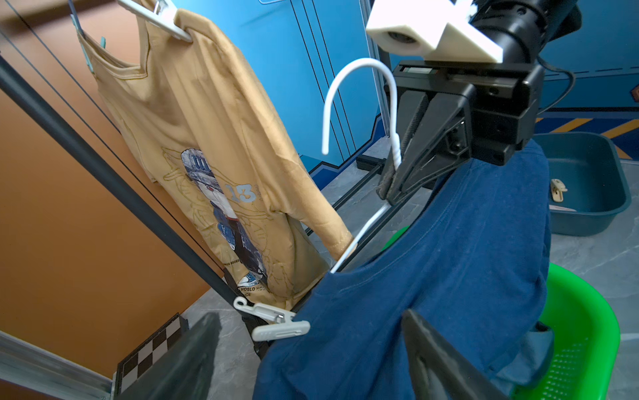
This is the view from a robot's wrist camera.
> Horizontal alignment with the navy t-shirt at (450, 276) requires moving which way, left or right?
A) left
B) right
B) right
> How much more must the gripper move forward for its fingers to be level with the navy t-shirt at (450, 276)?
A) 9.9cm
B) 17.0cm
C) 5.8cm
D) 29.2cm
A) 9.9cm
